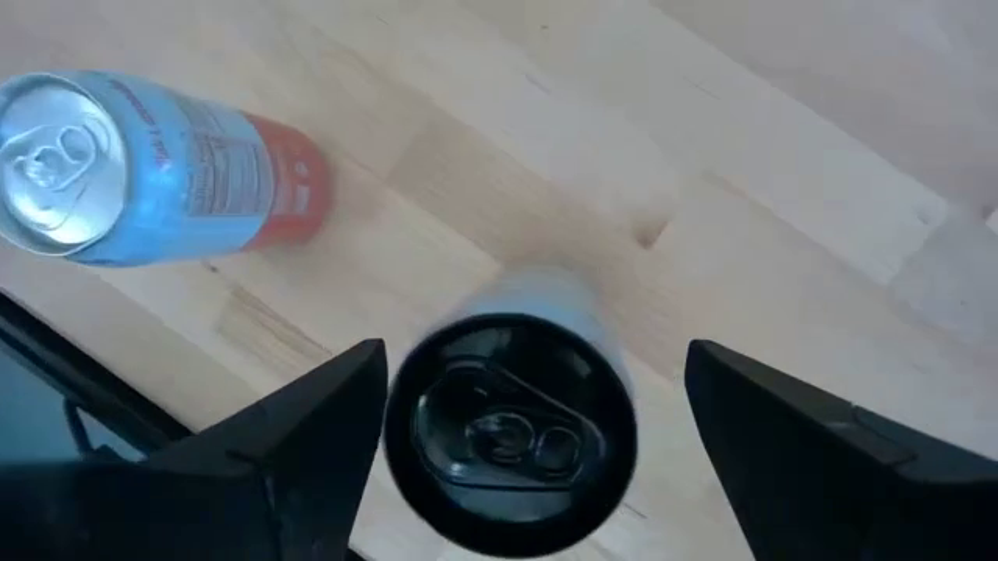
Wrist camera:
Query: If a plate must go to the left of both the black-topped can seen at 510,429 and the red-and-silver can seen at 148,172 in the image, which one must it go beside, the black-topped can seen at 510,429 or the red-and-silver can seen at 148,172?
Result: the red-and-silver can
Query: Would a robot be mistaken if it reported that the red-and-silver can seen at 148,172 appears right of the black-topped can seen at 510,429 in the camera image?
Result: yes
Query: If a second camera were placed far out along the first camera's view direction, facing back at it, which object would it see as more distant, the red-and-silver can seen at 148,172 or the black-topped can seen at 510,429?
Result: the black-topped can
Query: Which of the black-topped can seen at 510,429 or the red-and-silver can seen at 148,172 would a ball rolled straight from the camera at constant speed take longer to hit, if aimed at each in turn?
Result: the red-and-silver can
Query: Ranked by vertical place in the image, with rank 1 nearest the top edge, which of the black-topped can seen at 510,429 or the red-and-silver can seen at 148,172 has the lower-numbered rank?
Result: the red-and-silver can
